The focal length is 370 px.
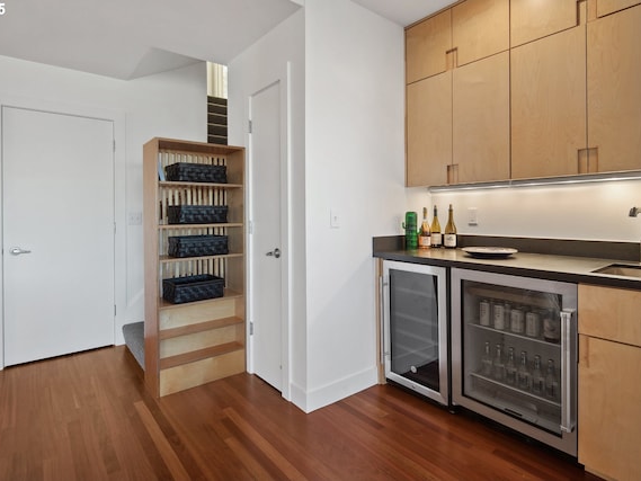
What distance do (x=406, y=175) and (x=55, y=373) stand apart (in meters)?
3.03

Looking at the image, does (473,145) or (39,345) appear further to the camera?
(39,345)

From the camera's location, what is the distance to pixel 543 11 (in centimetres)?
203

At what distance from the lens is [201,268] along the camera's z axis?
2.97m

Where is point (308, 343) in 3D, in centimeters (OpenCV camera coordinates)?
(-8, 61, 224)

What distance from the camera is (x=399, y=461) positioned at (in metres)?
1.77

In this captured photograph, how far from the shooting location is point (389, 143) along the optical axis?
2.66 meters

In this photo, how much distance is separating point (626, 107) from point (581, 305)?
3.17 ft

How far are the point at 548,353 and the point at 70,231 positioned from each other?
3578 millimetres

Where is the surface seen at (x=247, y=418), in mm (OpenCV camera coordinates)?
(-426, 1032, 2159)

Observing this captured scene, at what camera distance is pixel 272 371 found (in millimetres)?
2584

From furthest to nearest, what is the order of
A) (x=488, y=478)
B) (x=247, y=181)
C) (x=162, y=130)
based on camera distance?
(x=162, y=130) > (x=247, y=181) > (x=488, y=478)

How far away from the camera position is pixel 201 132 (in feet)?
12.8

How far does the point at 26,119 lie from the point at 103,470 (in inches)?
108

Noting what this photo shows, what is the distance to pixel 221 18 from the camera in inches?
89.7

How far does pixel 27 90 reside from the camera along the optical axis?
295cm

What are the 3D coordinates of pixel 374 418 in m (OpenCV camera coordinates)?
(0.31, 1.02, 2.15)

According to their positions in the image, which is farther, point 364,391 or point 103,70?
point 103,70

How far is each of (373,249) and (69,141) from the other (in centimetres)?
272

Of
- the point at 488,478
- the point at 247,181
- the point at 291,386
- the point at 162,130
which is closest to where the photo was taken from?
the point at 488,478

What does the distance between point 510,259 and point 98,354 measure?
10.8 ft

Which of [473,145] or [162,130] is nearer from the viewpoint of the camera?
[473,145]

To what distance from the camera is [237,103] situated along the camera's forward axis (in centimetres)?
287
